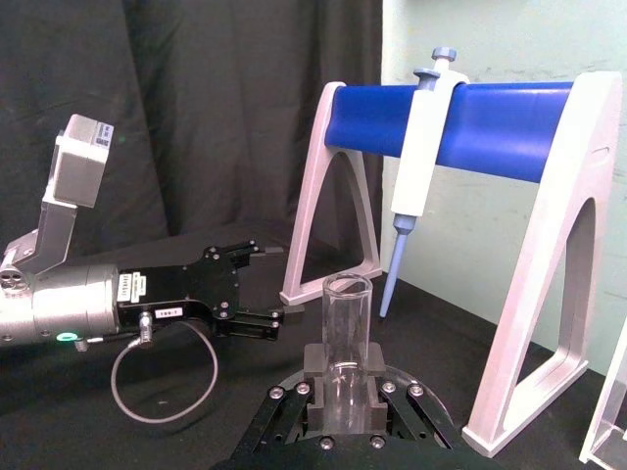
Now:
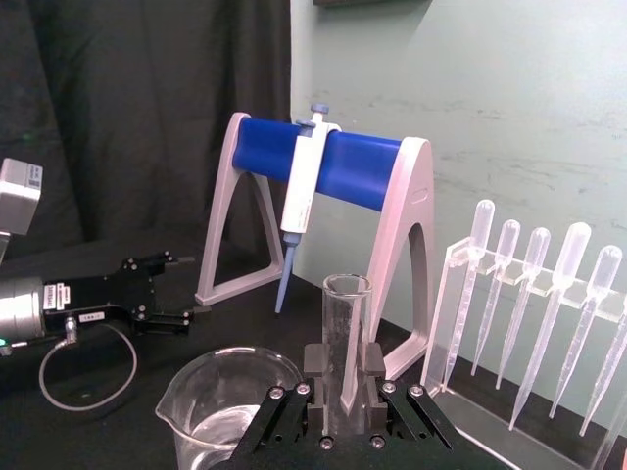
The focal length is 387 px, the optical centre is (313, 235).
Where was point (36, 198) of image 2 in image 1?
[103, 162]
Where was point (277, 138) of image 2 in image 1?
[381, 104]
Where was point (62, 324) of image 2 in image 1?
[136, 320]
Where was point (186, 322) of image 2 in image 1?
[275, 324]
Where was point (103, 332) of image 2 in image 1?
[181, 331]
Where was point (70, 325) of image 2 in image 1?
[144, 321]
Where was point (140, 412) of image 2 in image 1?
[221, 428]
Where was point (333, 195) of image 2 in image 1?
[460, 166]
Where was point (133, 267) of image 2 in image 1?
[215, 257]
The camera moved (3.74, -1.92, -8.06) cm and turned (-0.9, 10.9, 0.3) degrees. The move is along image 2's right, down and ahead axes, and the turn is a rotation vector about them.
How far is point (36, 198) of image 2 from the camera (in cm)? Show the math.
In image 1: (103, 162)
Lens distortion: small
Without the rotation = (103, 162) rotated by (0.9, -10.9, -0.3) degrees = (-6, 147)
Shift in y = 147 - 198 = -51 px
Pixels from centre = 147 - 235 = -88 px
Depth = (focal length × move down - pixels from centre × move ahead) / shift = (387 × (-1.92) - (-88) × (-8.06)) / (-51) = (-743.04 - 709.28) / (-51) = -1452.32 / (-51) = 28.5 cm
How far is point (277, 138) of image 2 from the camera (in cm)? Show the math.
In image 1: (381, 104)
Lens distortion: small
Without the rotation = (381, 104) rotated by (0.9, -10.9, -0.3) degrees = (306, 99)
Shift in y = 99 - 138 = -39 px
Pixels from centre = 99 - 235 = -136 px
Depth = (focal length × move down - pixels from centre × move ahead) / shift = (387 × (-1.92) - (-136) × (-8.06)) / (-39) = (-743.04 - 1096.16) / (-39) = -1839.2 / (-39) = 47.2 cm
